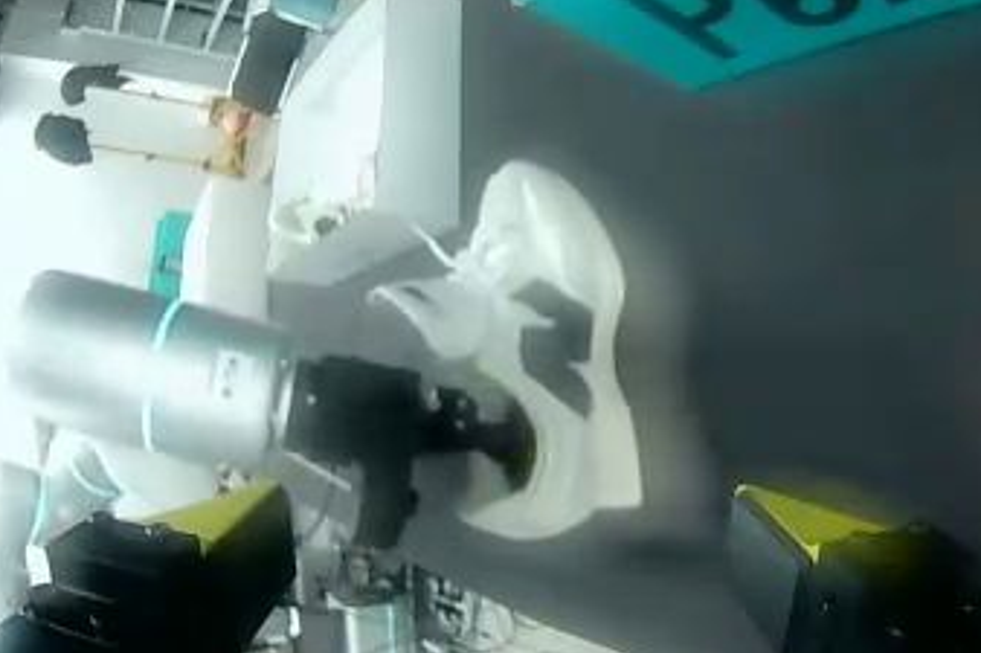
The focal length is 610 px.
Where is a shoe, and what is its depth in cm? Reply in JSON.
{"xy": [526, 297], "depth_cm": 43.0}
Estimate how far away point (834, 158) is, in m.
0.321
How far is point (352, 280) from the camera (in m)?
0.833
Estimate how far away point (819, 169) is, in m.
0.329
